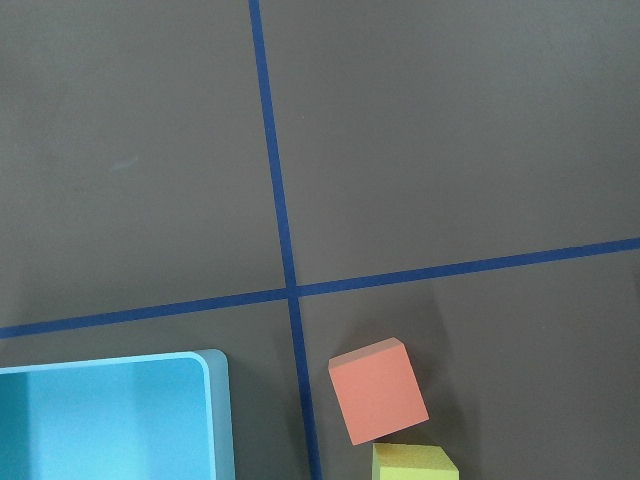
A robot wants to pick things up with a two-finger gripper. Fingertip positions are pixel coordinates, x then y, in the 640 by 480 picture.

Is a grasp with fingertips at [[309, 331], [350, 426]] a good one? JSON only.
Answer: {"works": false, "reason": "finger_hits_object"}

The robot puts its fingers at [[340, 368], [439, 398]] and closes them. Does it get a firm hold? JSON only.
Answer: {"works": false, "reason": "finger_hits_object"}

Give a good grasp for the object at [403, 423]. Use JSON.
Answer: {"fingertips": [[329, 404], [425, 370]]}

